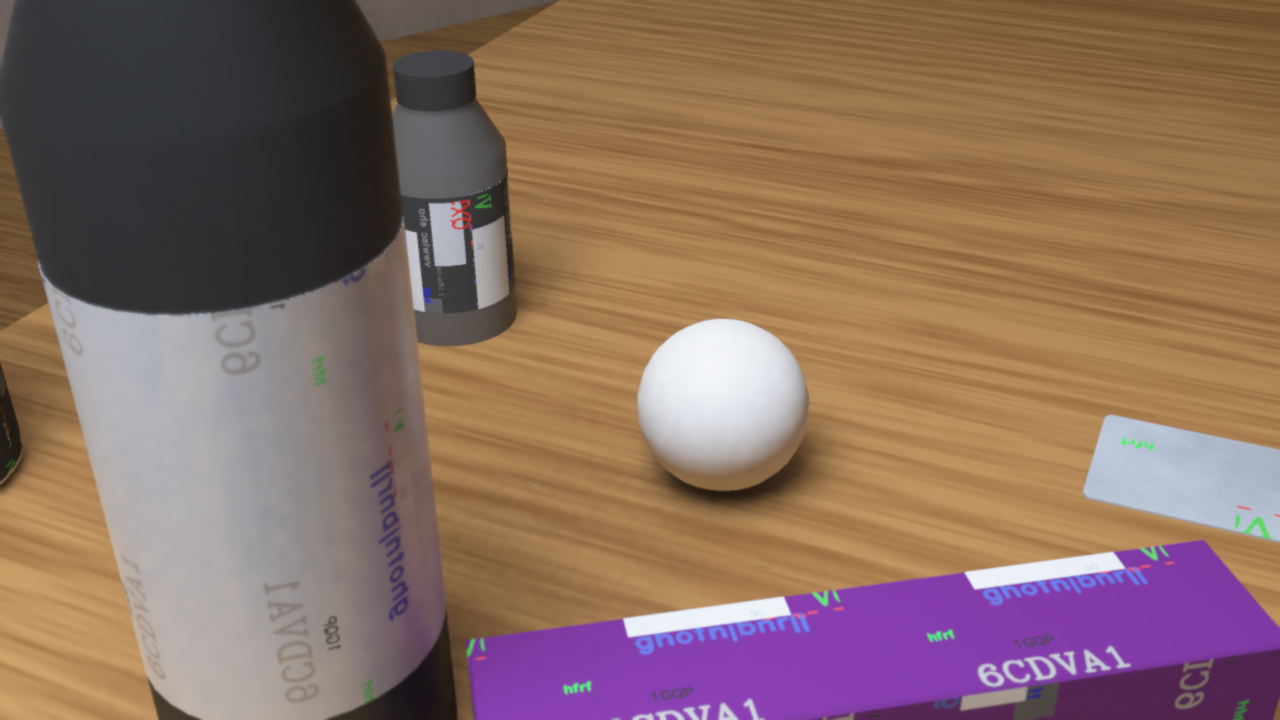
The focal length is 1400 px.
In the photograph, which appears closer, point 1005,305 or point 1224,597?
point 1224,597

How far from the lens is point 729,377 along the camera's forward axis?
437 mm

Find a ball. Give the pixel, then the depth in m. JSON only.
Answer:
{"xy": [723, 404], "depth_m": 0.435}

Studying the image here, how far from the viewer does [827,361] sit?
0.542 metres

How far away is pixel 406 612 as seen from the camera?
0.332 m

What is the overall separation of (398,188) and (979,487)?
25.1 centimetres

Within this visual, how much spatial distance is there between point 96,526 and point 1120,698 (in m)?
0.319

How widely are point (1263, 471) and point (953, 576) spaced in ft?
0.538

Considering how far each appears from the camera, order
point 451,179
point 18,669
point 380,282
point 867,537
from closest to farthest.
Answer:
1. point 380,282
2. point 18,669
3. point 867,537
4. point 451,179

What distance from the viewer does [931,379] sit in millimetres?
529

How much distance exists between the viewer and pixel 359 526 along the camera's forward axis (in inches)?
12.17

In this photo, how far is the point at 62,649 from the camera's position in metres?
0.408

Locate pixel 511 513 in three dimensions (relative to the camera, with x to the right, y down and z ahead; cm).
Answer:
(-4.2, 5.1, 46.1)

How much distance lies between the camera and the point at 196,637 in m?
0.314

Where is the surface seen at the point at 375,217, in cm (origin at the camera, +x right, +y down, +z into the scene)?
(-5.4, -2.9, 28.6)

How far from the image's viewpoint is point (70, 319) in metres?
0.280

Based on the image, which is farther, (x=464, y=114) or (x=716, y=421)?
(x=464, y=114)
